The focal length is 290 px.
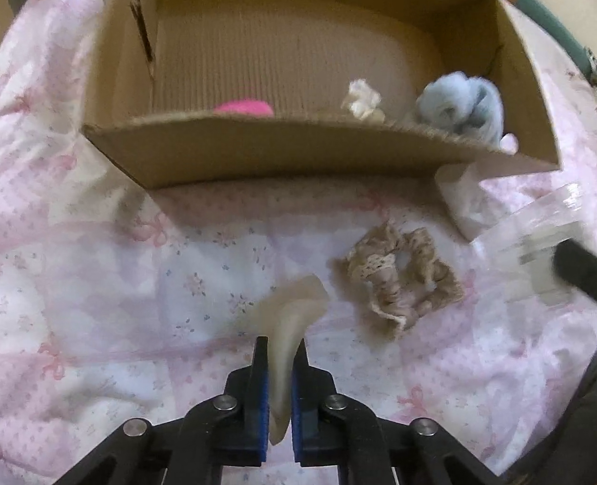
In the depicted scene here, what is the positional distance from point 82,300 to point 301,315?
104 mm

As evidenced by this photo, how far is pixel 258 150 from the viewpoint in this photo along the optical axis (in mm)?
113

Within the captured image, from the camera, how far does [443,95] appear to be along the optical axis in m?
0.16

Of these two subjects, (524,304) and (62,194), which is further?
(524,304)

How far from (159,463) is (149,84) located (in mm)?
199

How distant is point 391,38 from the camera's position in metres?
0.22

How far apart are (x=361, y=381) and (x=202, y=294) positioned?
0.10m

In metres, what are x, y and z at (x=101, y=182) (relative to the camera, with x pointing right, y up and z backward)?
(-0.107, 0.035, -0.132)

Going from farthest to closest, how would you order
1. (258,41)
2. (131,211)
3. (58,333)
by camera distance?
(258,41) > (131,211) > (58,333)

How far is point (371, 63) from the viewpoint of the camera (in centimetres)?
20.8

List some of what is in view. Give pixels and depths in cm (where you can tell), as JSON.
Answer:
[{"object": "pink bow-print quilt", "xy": [92, 277], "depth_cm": 11.3}, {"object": "open cardboard box", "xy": [330, 154], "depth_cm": 12.7}, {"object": "clear plastic bag", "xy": [534, 239]}, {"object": "blue plush toy", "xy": [463, 109], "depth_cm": 15.5}, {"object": "beige lace scrunchie", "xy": [399, 273]}, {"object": "white cloth", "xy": [465, 204], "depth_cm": 16.5}]

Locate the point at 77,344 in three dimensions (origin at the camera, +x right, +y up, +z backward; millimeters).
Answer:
(-105, -47, -104)

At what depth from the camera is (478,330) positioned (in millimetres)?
173

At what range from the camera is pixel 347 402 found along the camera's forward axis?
75 millimetres

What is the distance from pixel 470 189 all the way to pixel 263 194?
0.421 feet

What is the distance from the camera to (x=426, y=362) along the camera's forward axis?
0.16m

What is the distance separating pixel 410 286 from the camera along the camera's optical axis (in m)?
0.16

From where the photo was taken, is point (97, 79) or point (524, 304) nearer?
point (97, 79)
